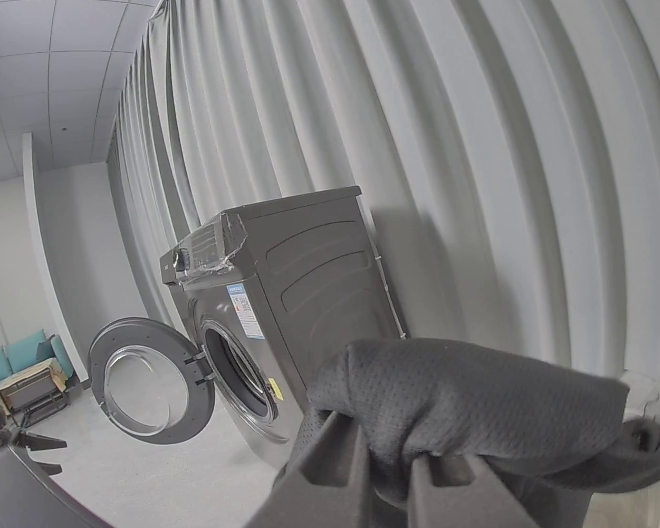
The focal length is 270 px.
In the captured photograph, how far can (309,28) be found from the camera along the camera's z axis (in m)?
0.82

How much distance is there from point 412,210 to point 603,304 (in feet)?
2.14

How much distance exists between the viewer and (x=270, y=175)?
4.094 ft

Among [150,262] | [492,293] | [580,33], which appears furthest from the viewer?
[150,262]

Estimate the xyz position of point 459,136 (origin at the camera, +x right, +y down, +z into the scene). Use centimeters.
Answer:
(37.8, -38.0, 70.2)

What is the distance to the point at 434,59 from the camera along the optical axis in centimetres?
65.6

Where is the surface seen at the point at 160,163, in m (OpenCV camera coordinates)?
(-1.174, -0.643, 1.677)

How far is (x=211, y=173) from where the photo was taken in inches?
58.48

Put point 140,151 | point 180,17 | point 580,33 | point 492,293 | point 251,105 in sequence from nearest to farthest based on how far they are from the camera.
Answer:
point 580,33, point 492,293, point 251,105, point 180,17, point 140,151

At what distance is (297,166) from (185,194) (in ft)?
3.23

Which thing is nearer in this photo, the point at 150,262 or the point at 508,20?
the point at 508,20

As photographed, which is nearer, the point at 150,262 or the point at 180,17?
the point at 180,17

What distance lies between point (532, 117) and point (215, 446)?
1.72 metres

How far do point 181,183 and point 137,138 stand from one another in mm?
782

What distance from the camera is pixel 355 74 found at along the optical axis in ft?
2.60

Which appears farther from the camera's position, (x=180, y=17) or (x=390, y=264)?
(x=180, y=17)

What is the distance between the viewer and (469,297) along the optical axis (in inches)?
30.54

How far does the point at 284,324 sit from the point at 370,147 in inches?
24.48

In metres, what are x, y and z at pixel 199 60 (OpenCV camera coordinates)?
(-0.806, -1.122, 1.284)

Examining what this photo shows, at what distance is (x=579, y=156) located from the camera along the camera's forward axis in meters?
0.45

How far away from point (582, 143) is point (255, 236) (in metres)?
0.77

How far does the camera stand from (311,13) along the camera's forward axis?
778 mm

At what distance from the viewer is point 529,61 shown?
1.500 feet
